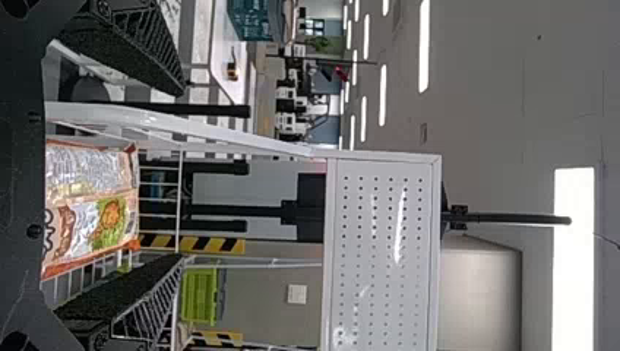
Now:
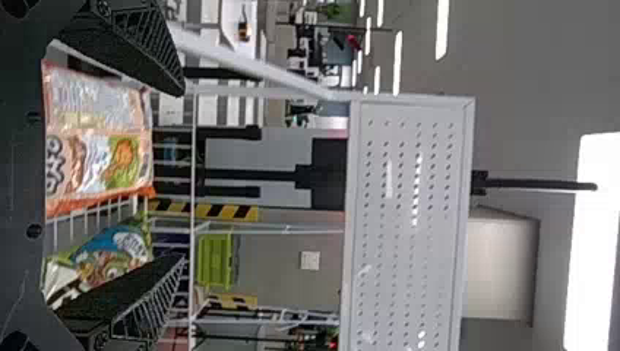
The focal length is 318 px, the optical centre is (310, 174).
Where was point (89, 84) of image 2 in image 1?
[81, 154]
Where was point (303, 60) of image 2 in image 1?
[292, 90]
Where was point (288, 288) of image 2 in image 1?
[275, 323]
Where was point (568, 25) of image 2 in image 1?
[536, 66]
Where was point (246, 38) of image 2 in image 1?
[234, 78]
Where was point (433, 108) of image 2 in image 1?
[404, 164]
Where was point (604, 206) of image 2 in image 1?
[582, 239]
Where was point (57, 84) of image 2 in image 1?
[52, 160]
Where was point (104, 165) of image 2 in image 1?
[92, 228]
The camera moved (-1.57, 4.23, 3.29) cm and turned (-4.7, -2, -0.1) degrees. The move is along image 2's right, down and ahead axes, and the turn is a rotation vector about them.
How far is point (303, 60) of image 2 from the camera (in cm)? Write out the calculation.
Match in image 1: (292, 90)
Lens distortion: small
With the camera's turn undone = (292, 90) rotated by (4.7, 2, 0.1) degrees = (303, 62)
Disparity in y = 62 − 60 = 2 px, too small to triangulate
Depth by eye ≈ 936.7 cm
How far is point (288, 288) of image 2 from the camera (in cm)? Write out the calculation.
Match in image 1: (275, 323)
Lens distortion: small
With the camera's turn undone = (275, 323) rotated by (4.7, 2, 0.1) degrees = (287, 292)
Disparity in y = 292 − 288 = 4 px, too small to triangulate
Depth by eye ≈ 220.7 cm
